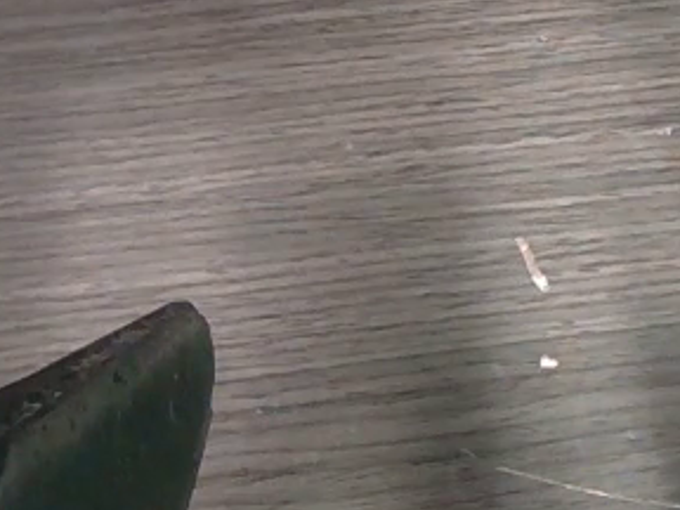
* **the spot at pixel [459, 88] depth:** 19.3 centimetres
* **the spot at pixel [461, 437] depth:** 17.5 centimetres
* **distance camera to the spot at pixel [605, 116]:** 18.7 centimetres
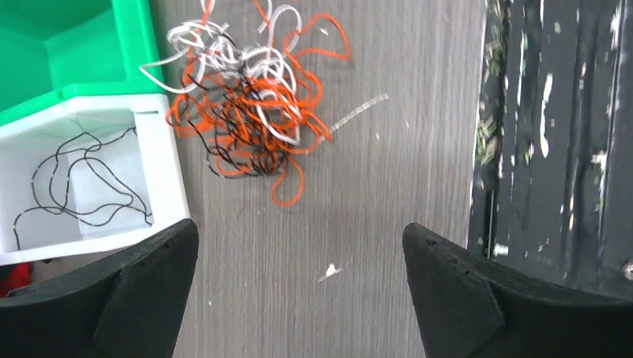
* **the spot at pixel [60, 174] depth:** 36.4 centimetres
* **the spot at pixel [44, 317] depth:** 5.9 centimetres
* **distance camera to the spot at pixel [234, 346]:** 32.5 centimetres
